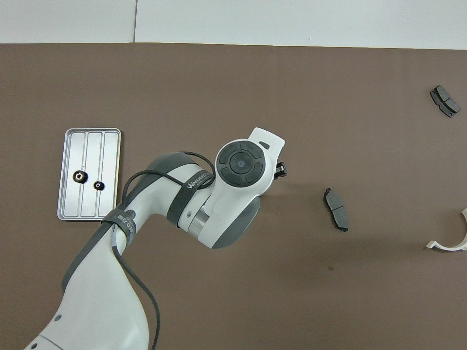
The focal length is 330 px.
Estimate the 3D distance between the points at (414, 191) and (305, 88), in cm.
40.5
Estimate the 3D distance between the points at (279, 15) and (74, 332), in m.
0.89
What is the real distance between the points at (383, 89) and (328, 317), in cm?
62.3
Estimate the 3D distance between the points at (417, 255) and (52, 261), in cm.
92.4
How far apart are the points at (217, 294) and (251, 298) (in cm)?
8.7
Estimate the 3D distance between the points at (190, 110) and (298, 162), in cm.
32.2
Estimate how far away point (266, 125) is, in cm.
89.6
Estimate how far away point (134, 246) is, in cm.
84.9
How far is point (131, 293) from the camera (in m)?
0.40
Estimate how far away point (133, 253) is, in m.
0.84
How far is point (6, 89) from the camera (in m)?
0.91
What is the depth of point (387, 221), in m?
0.87
